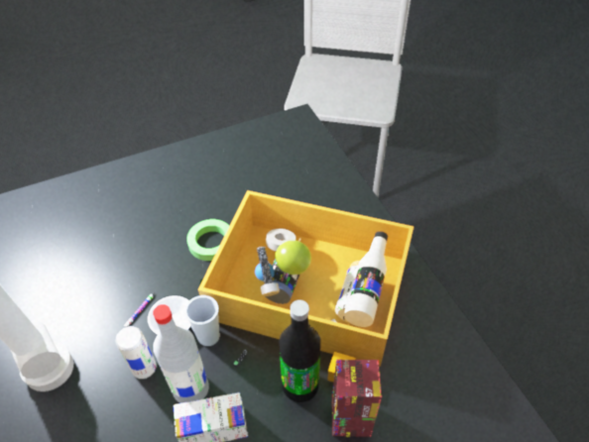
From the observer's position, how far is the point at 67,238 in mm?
1407

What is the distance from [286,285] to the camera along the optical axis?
122.5 cm

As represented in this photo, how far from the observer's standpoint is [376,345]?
1102 millimetres

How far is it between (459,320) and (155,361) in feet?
2.214

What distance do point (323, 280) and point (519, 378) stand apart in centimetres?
106.2

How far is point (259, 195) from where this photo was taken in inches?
52.35

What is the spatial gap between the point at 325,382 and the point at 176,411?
313 millimetres

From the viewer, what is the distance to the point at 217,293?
3.760ft

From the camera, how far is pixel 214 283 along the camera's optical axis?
122.5cm

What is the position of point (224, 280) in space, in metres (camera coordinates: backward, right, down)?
(-1.291, -0.164, 0.141)

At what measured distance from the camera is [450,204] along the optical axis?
2509 millimetres

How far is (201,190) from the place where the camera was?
1.511 meters

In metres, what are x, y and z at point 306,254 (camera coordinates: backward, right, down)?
(-1.198, 0.027, 0.072)

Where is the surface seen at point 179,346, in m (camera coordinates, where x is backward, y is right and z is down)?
(-0.961, -0.202, 0.221)

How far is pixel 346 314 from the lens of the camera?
1.126 m

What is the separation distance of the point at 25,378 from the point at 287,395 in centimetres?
54.3

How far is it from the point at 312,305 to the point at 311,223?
0.677 feet
